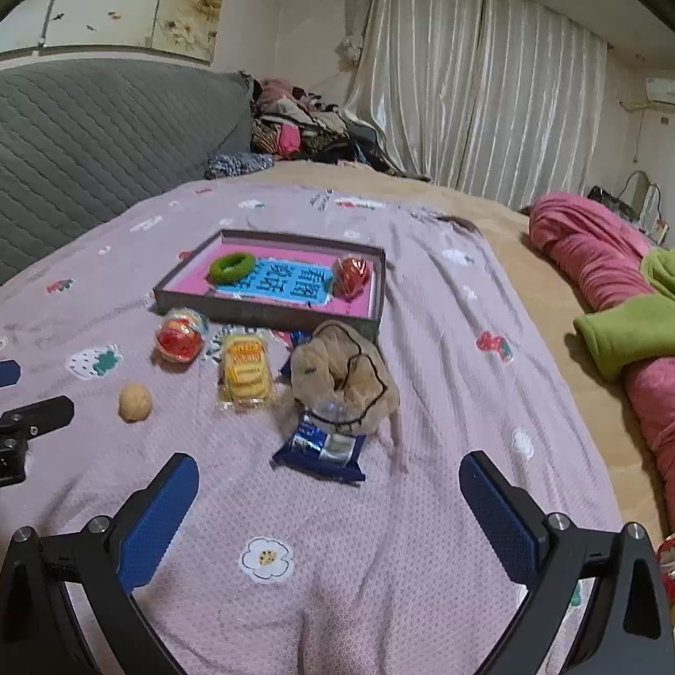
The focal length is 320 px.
- estimated width of the red wrapper seen at (352, 272): 1.9 inches
- camera-nearest of the blue snack packet seen at (329, 455) and the pink strawberry blanket seen at (586, 242): the blue snack packet
- estimated 3D distance, the red wrapper seen at (352, 272) to the blue snack packet seen at (329, 455): 10.8 inches
- nearer item, the red wrapper seen at (352, 272) vs the beige soft toy seen at (369, 397): the beige soft toy
